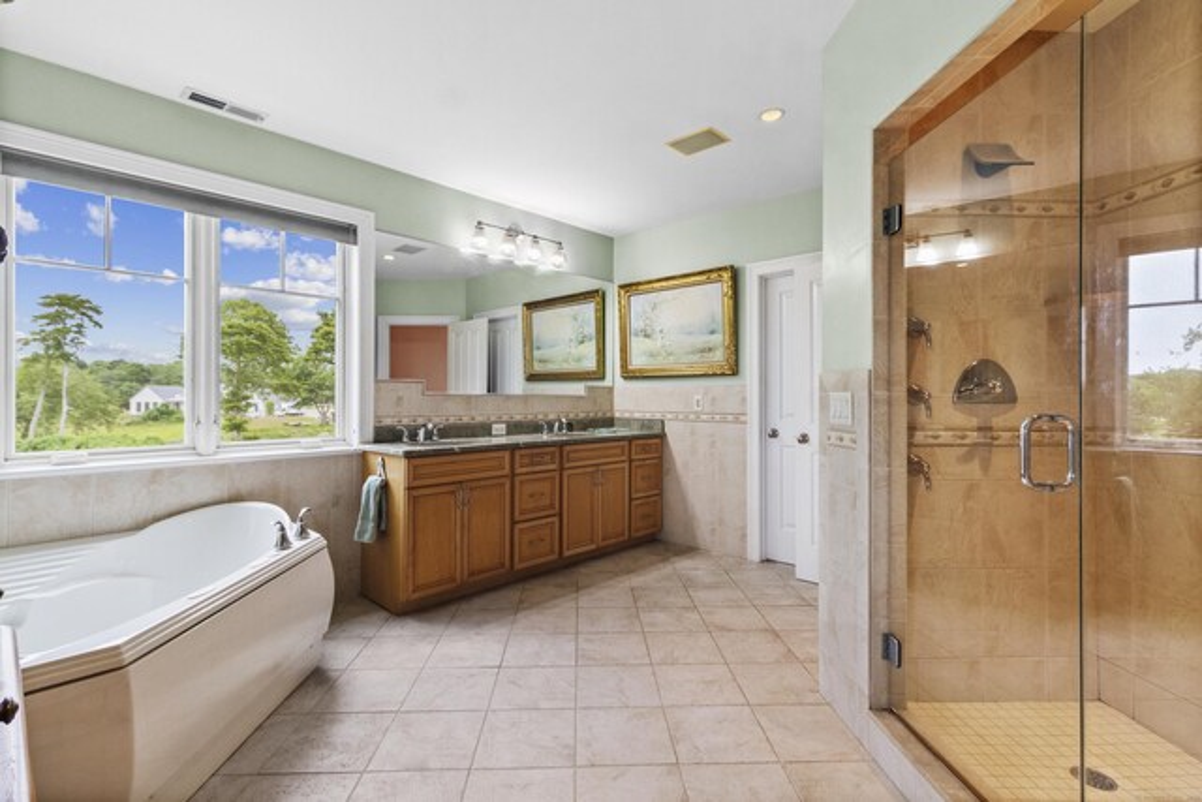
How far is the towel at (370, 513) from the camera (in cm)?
281.4
